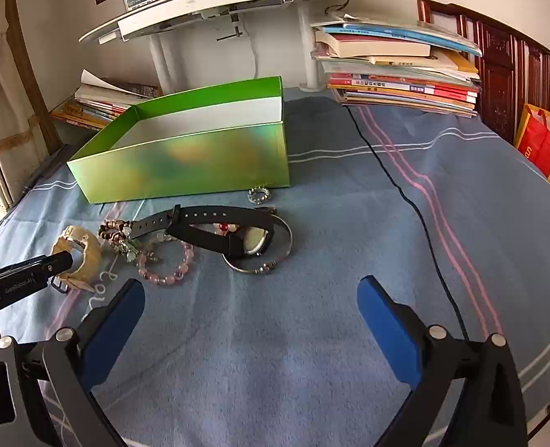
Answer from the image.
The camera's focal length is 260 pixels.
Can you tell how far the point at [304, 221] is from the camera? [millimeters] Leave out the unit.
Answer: 225
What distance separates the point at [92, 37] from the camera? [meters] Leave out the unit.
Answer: 0.248
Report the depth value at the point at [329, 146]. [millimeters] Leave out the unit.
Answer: 313
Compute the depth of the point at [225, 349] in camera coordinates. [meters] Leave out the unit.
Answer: 0.149
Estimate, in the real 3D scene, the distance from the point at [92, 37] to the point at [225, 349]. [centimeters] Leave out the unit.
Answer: 47.3
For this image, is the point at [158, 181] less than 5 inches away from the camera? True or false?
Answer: false
